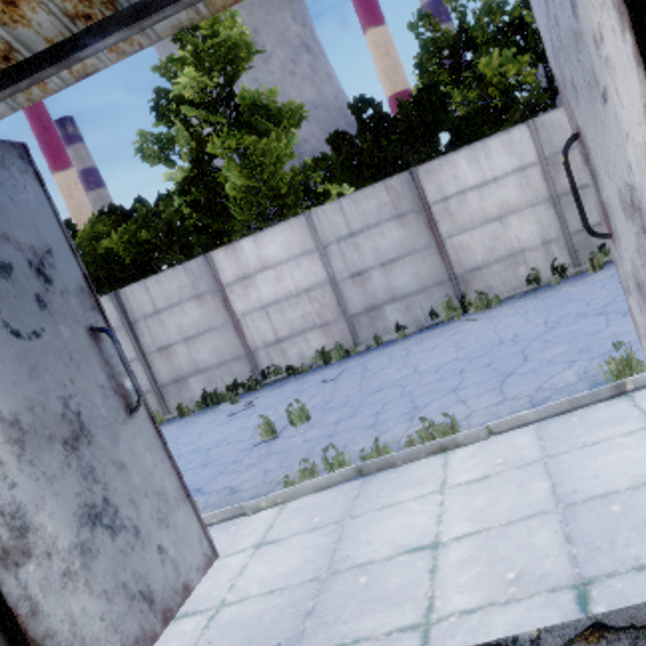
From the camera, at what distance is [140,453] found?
303 centimetres

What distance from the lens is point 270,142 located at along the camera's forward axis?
1696 cm

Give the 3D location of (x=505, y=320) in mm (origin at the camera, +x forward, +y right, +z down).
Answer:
(12753, 3778, -38)

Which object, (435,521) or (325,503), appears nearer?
(435,521)

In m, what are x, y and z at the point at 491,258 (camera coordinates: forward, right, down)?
(15.38, 4.19, -1.56)

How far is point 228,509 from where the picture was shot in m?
7.60

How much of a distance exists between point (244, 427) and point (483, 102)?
43.5 feet

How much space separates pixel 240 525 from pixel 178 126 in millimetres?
14120

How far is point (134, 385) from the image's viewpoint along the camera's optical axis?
3.03m

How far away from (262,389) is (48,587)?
14.4m

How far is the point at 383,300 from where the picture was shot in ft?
53.4

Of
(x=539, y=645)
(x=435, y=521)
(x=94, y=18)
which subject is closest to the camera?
(x=539, y=645)

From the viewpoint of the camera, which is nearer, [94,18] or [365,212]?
[94,18]

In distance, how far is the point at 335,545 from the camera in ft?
18.8

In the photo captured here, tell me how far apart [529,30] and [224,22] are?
406 inches

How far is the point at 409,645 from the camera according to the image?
385 cm

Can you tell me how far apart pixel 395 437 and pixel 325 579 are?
313 centimetres

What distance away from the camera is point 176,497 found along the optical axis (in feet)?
10.3

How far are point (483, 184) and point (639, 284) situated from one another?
13439mm

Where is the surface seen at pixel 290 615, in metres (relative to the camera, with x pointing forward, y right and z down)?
(4.85, -0.23, 2.25)

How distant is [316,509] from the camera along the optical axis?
22.3 ft

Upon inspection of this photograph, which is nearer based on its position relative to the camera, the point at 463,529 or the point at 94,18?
the point at 94,18

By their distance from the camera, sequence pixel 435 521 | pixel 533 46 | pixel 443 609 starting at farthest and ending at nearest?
pixel 533 46
pixel 435 521
pixel 443 609
